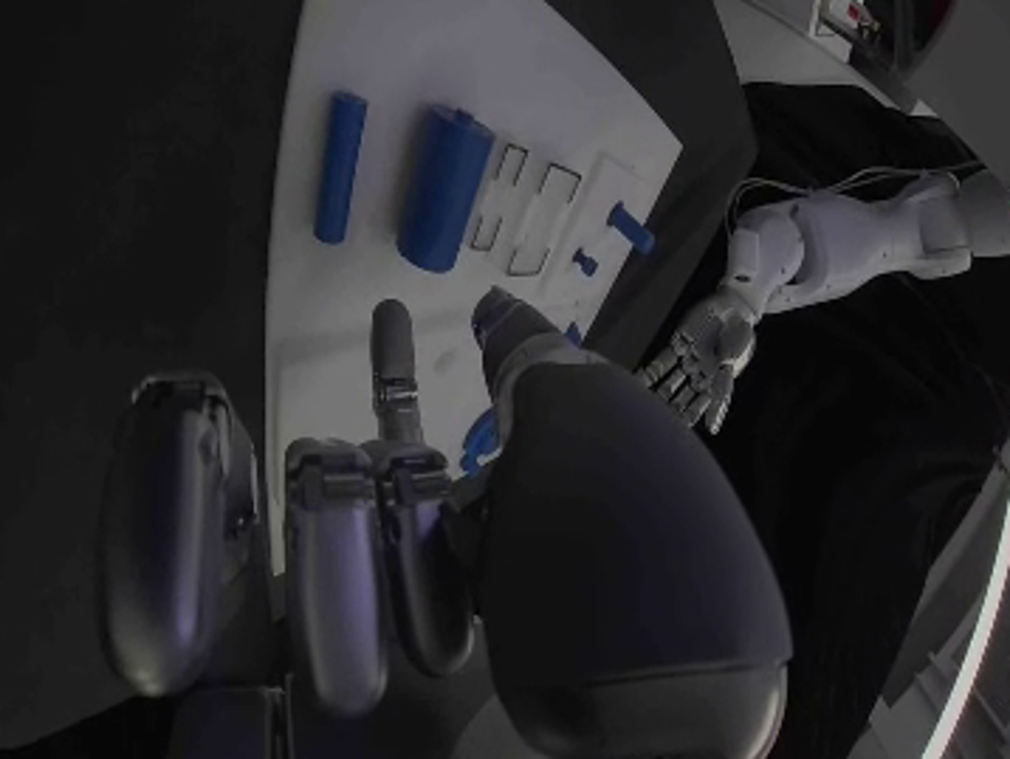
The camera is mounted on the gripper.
the cylinder grasp width ... 31 mm.
the bar distance from viewpoint ... 135 mm.
